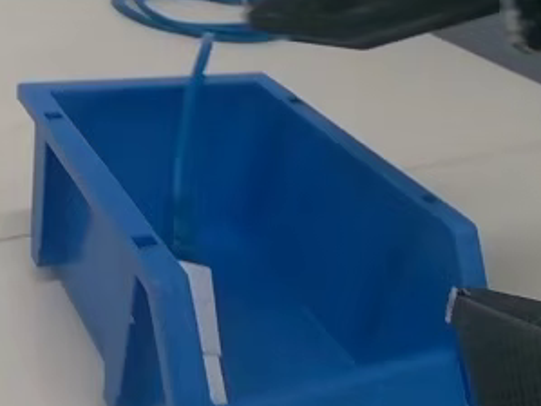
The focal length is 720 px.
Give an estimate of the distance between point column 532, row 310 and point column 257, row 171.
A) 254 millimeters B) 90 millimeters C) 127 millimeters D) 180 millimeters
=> A)
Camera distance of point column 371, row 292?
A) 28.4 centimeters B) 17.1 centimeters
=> A)
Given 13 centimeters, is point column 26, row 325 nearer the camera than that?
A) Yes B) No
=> B)
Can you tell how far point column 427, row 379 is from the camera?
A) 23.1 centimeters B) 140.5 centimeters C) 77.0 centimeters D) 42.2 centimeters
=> A)
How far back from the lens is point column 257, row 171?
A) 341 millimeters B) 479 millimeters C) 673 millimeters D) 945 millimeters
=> A)
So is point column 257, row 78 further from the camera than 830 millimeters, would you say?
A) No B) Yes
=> A)
